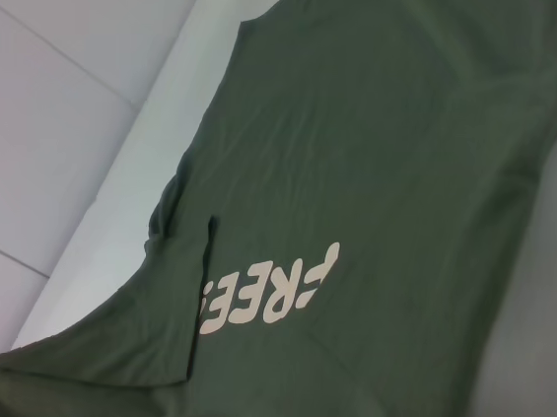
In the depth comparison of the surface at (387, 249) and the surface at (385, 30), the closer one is the surface at (387, 249).
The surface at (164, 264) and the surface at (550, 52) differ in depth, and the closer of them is the surface at (550, 52).
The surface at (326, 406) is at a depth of 33.3 cm.
